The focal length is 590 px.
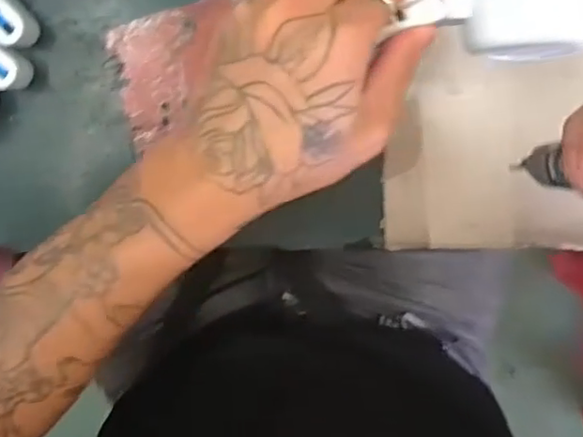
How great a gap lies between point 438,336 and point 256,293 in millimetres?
167

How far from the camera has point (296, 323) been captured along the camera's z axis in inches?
21.31

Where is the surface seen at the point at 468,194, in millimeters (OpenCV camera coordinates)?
(116, -20, 435)

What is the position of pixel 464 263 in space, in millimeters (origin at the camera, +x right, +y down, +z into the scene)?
(153, 36, 605)

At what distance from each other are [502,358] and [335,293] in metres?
0.78

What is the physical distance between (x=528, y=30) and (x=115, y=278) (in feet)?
0.77

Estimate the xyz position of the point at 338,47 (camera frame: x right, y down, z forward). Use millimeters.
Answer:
(18, -71, 240)

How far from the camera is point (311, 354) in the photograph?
1.632 ft

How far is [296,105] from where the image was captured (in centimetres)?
24.8

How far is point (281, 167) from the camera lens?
261 mm

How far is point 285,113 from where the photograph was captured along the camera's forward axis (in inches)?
9.86

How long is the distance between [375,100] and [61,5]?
24.8 centimetres

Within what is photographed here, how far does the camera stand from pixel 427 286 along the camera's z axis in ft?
1.97

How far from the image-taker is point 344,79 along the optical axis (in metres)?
0.25

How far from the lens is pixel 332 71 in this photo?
24.3 centimetres

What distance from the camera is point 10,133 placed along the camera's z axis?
0.41m

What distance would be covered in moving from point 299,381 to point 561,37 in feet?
0.96
